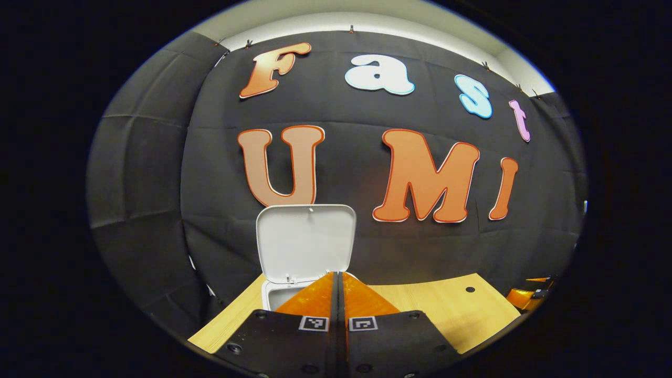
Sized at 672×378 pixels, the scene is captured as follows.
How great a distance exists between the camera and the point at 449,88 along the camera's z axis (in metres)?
0.408

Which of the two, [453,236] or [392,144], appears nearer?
[392,144]

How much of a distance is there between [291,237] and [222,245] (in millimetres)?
580

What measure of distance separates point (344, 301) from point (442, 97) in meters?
0.688

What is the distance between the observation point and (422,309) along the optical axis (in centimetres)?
46.2

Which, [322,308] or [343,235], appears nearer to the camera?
[322,308]

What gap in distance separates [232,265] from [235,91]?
935mm

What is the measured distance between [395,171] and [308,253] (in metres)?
0.359

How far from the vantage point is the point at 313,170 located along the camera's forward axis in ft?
1.597

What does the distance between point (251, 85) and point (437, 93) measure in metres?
0.737

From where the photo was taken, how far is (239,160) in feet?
1.822

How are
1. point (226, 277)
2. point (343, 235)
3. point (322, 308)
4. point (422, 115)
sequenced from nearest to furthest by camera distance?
1. point (322, 308)
2. point (343, 235)
3. point (422, 115)
4. point (226, 277)

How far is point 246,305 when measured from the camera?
18.22 inches

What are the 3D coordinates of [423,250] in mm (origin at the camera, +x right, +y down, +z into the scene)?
(353, 262, 573)

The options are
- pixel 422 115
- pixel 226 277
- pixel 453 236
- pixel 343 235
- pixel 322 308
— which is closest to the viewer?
pixel 322 308

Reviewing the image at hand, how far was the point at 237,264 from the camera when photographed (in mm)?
662

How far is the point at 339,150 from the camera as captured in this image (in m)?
0.494

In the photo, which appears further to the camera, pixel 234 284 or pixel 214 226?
pixel 234 284

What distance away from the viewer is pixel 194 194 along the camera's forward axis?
52.6 centimetres

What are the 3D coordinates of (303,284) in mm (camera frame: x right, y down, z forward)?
(-78, 248, 341)

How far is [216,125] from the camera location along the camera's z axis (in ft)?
1.695

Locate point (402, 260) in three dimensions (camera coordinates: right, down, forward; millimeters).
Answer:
(271, 312, 597)

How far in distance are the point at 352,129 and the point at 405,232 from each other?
43.1cm
